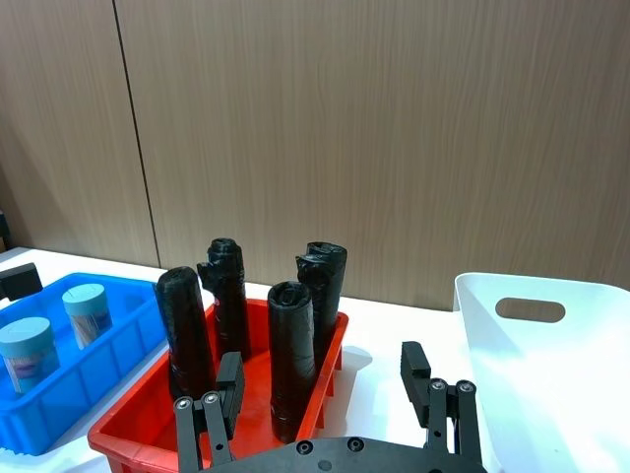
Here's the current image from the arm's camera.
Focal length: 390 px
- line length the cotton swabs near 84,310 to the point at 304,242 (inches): 12.8
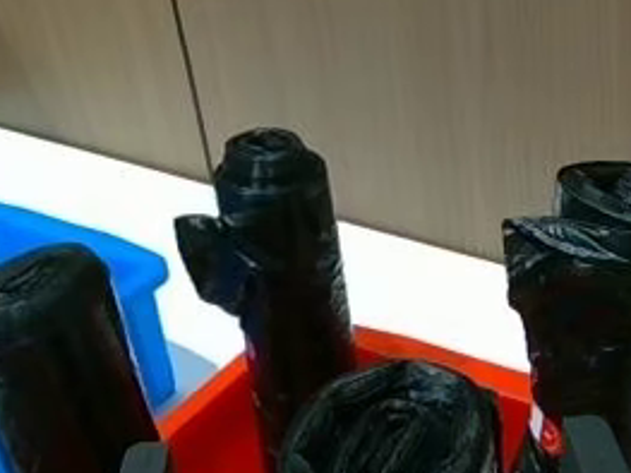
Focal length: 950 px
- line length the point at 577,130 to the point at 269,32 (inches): 7.8
